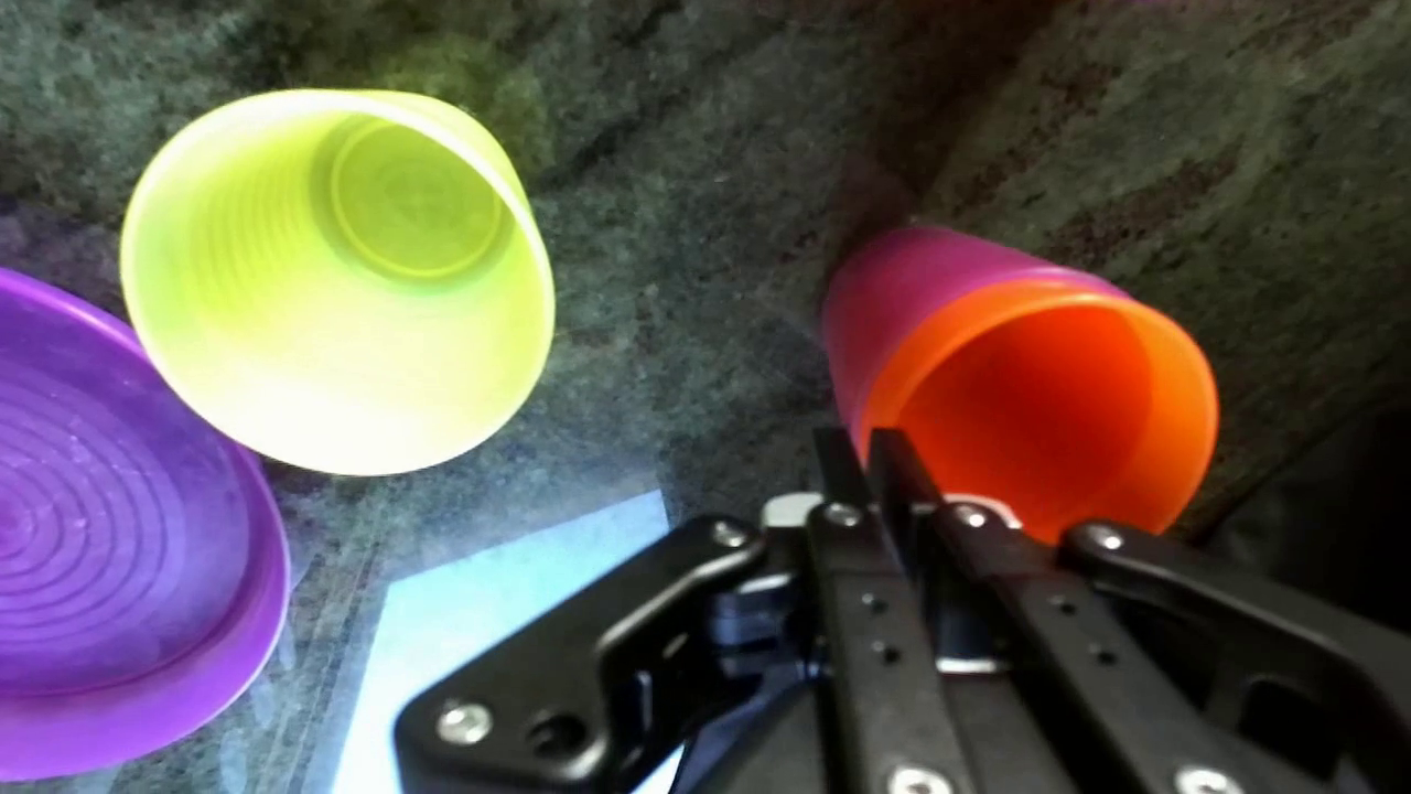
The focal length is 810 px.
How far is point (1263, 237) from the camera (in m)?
0.280
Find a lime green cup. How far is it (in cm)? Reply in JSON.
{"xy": [340, 282], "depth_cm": 22.2}
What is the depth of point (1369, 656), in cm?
9.4
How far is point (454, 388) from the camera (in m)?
0.190
